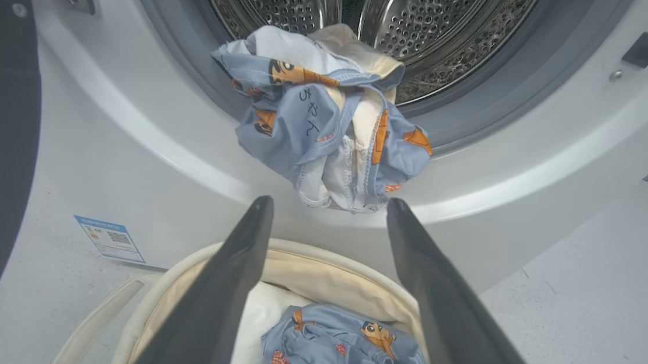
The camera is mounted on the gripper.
Is the separation between point column 47, row 83 and the camera under 20 inches? (yes/no) yes
Compute the depth of the drum at pixel column 433, row 22 in camera coordinates. (Unit: inches) It's roughly 19.5 inches from the lens.
Please determine whether point column 568, row 280 is closer to the camera than point column 423, row 285. (yes/no) no
Judging from the image, how far is the drum at pixel column 433, row 22 from point column 161, row 127? (Unit: inches) Somewhere around 18.6 inches.
Where along the depth axis is point column 161, row 127, counting from the camera? (Unit: inches) The camera is 10.9 inches from point column 161, row 127.
Guess how far point column 262, row 232 is from the lens. (Unit: inches) Roughly 3.7 inches.
